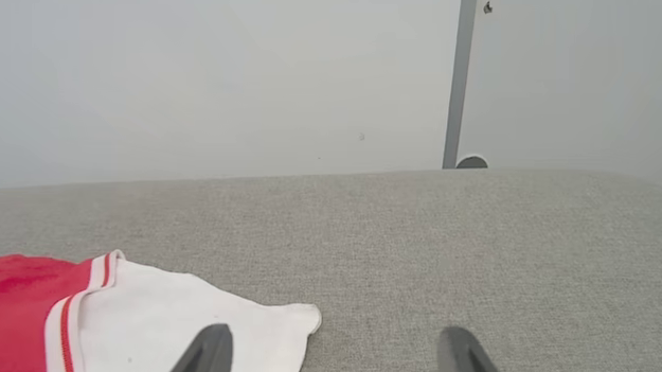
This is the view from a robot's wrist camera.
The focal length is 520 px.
> Does the surface at column 538, row 1 lie beyond 300 millimetres of the camera? True or false?
true
> does the surface at column 321, row 351 sit further than 200 millimetres away from the lens
True or false?
true
> From the surface at column 538, row 1, how far is the surface at column 442, row 27, in millimetres?
about 139 millimetres
> Camera distance of the surface at column 0, row 199, in millimetres?
about 408 millimetres
> Could you estimate how far the surface at column 173, row 296 is from the camera, in millimetres?
about 270 millimetres
> What distance separates the surface at column 442, row 27 from the camera, in millimetres?
about 568 millimetres
